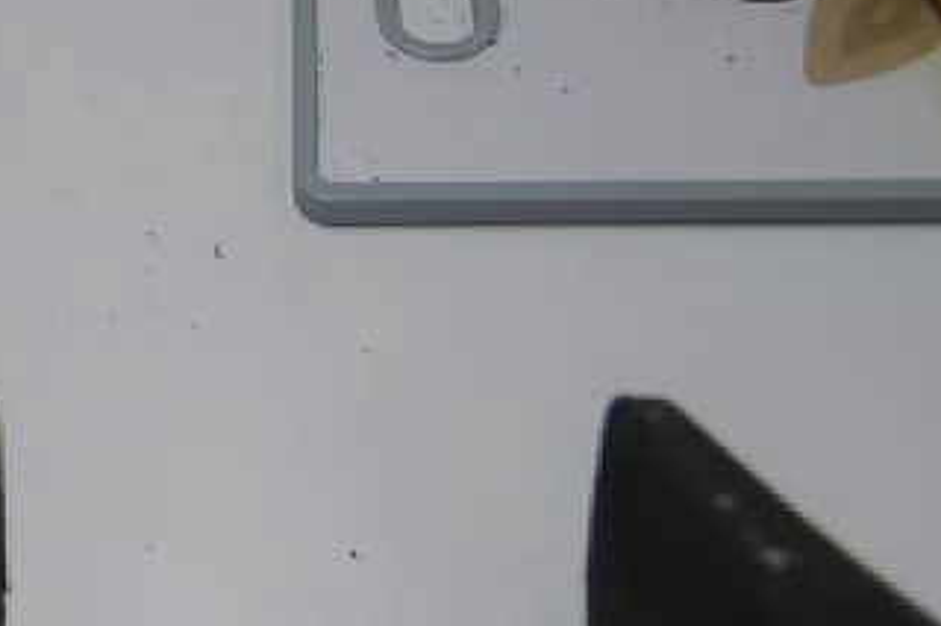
how far till the fingertips are even with the board seen at 498,121
[cm] No need to be exact. -> around 31 cm
The gripper must shift which way to line up with the board seen at 498,121, left or right? -> right
